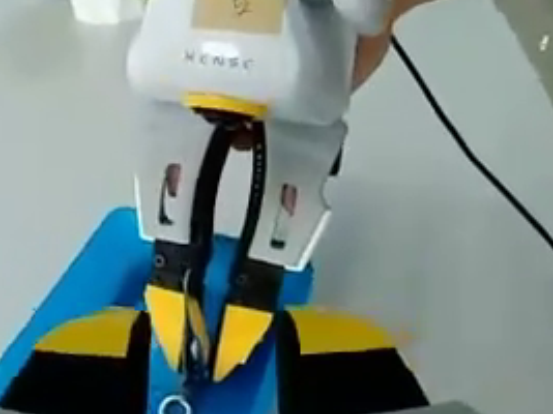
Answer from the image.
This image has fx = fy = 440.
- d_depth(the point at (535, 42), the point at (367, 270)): 90.1 inches
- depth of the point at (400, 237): 12.4 inches
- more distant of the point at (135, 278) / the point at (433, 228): the point at (433, 228)
